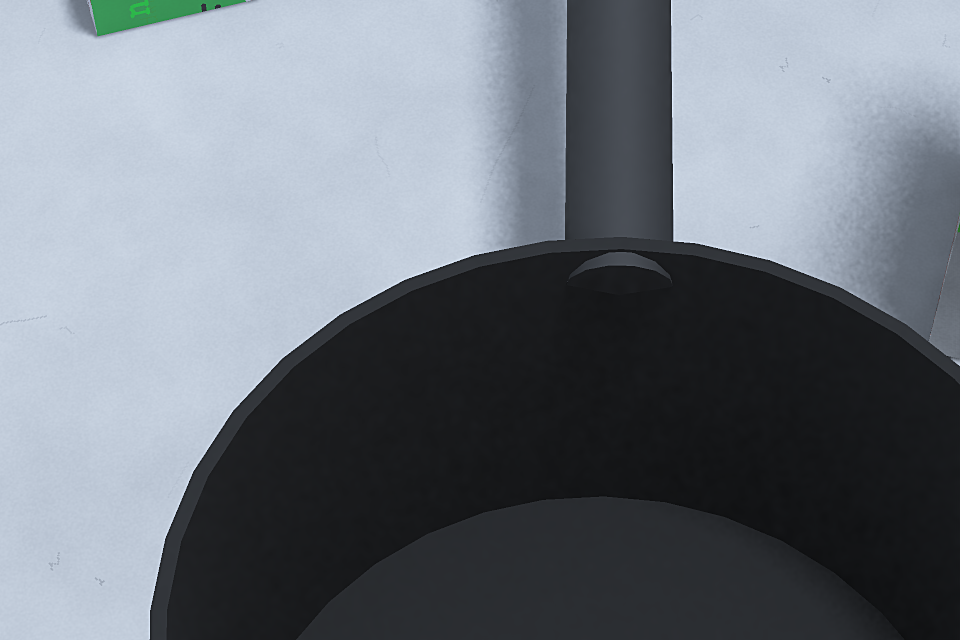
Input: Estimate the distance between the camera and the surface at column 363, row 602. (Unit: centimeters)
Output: The depth at the surface at column 363, row 602 is 54 cm.
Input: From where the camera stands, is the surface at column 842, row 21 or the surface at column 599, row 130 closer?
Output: The nearer to the camera, of the surface at column 842, row 21 and the surface at column 599, row 130, is the surface at column 599, row 130.
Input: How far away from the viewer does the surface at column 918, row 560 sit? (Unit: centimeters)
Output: The depth at the surface at column 918, row 560 is 51 cm.
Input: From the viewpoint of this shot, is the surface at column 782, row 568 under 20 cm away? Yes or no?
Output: no
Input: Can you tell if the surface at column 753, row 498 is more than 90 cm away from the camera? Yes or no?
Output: no
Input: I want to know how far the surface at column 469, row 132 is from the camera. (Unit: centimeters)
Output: The surface at column 469, row 132 has a depth from the camera of 62 cm.
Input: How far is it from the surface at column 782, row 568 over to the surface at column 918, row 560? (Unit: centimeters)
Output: In the real scene, the surface at column 782, row 568 and the surface at column 918, row 560 are separated by 4 cm, point to point.
